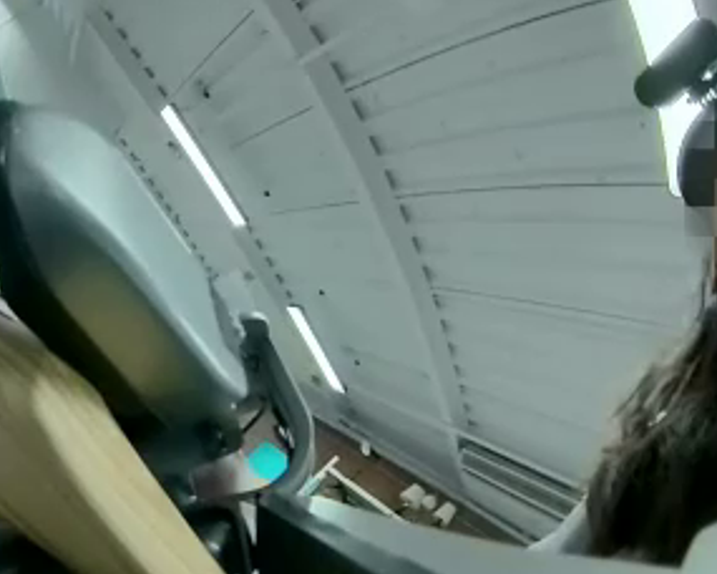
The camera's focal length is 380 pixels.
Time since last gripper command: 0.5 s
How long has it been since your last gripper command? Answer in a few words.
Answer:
0.5 seconds
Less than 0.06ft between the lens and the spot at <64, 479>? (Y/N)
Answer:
N.
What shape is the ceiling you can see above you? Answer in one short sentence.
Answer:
The ceiling is curved like an arch.
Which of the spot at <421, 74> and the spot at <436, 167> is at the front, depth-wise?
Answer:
Going with the spot at <421, 74>.
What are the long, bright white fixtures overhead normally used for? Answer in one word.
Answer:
Lighting
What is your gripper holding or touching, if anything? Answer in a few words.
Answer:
Nothing that can be clearly seen
